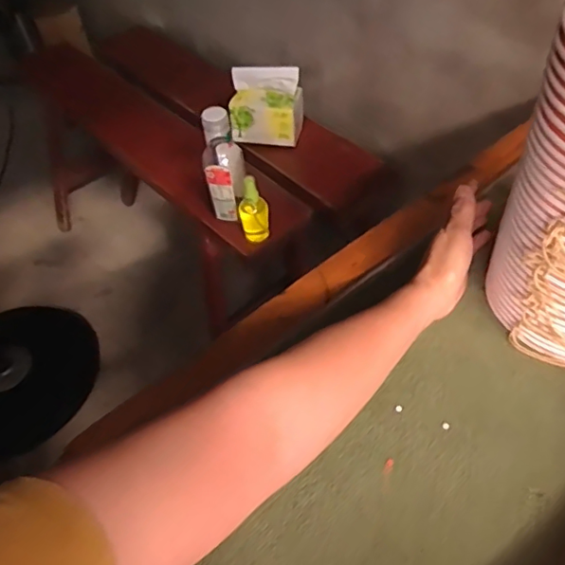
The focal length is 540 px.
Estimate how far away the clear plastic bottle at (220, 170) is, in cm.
91.3
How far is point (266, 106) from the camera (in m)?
1.024
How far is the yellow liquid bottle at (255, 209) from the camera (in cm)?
90.2
